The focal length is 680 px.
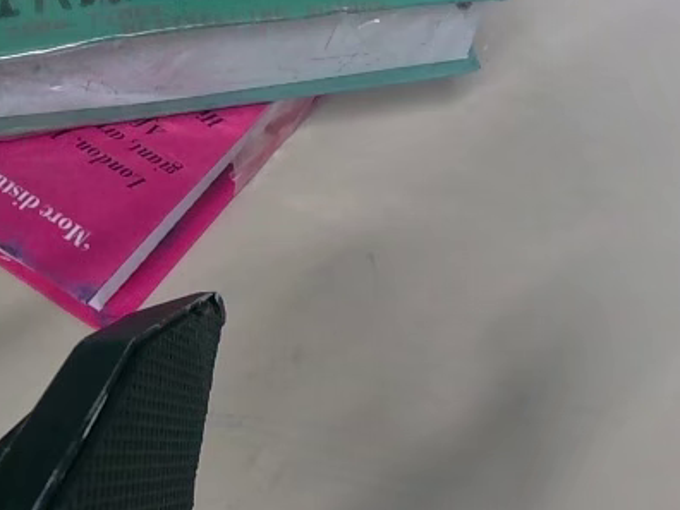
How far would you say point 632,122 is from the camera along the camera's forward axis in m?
0.20

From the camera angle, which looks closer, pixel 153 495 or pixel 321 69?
pixel 153 495

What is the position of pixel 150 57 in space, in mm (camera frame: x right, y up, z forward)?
(-45, 47, 165)

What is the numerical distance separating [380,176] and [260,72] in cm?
4.1

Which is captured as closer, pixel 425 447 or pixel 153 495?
pixel 153 495

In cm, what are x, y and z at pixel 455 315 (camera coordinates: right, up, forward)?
(2.9, -1.5, 16.9)

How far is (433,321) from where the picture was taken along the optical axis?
0.551ft

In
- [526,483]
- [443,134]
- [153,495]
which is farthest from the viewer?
[443,134]

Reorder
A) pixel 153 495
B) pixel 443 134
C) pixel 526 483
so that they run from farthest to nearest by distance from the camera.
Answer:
pixel 443 134 → pixel 526 483 → pixel 153 495

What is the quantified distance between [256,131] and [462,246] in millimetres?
61

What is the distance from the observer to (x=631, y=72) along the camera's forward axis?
0.688ft

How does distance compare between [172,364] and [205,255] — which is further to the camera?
[205,255]

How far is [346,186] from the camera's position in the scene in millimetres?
182

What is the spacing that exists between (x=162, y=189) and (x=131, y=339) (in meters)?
0.09

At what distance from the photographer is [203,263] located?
0.17 meters

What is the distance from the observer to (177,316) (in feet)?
0.28

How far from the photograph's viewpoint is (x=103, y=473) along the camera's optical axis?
0.07 m

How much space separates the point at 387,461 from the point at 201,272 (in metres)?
0.06

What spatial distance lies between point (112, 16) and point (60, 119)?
27 mm

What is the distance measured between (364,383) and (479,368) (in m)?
0.03

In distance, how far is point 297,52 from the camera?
174mm

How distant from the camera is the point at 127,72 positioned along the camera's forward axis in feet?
0.54

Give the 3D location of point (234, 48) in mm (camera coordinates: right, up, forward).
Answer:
(-26, 51, 169)
